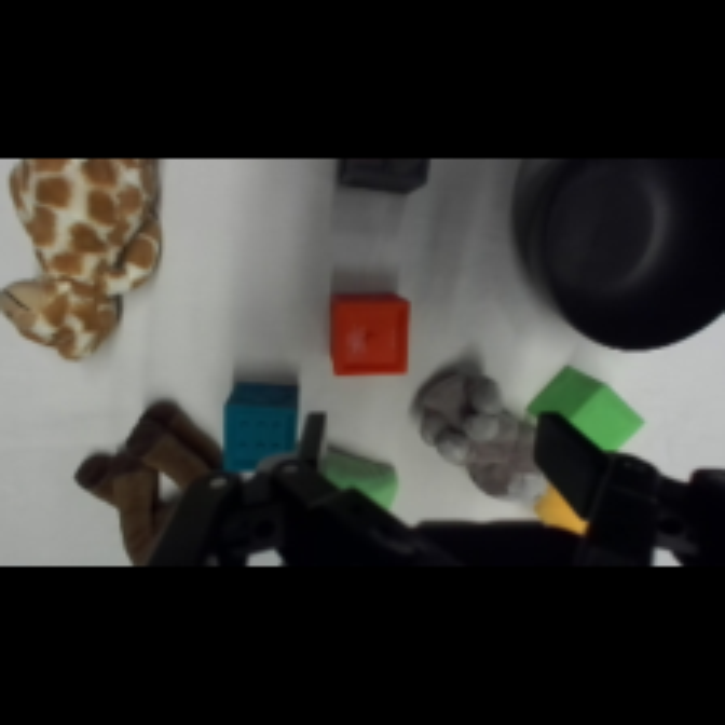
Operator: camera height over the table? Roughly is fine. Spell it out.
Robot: thirteen inches
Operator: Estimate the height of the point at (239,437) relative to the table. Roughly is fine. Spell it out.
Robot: two inches
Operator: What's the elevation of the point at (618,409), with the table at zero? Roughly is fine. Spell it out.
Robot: two inches
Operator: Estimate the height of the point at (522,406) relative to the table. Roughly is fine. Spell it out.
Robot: zero inches
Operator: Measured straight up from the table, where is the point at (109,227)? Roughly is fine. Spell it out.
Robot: two inches
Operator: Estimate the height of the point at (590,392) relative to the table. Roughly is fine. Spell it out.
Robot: two inches
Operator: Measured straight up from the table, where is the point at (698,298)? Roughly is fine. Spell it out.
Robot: two inches
